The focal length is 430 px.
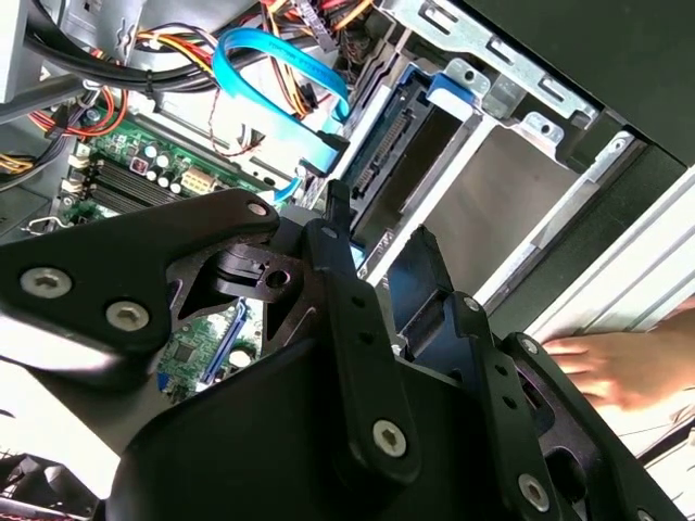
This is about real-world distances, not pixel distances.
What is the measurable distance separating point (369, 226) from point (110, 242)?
11.9 centimetres

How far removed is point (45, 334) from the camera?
0.194ft

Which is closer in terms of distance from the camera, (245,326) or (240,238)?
(240,238)

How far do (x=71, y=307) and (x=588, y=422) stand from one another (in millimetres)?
107

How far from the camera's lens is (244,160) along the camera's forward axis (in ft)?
1.009

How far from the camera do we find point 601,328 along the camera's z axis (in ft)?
1.347

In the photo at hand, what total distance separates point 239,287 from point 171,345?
0.323m

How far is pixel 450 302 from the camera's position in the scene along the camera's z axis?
0.121 m

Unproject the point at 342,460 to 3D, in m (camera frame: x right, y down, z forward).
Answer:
(-0.001, 0.030, 0.063)

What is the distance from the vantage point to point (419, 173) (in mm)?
171

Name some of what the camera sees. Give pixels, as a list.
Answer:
- blue flat cable (256,40)

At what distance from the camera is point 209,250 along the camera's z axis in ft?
0.301

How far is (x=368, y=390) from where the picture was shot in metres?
0.072

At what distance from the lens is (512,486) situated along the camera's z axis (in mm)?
69

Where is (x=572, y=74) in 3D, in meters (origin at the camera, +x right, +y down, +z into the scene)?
(0.071, -0.058, 0.133)

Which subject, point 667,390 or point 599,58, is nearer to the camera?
point 599,58

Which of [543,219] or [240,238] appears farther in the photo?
[543,219]

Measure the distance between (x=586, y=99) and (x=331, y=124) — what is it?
124 millimetres
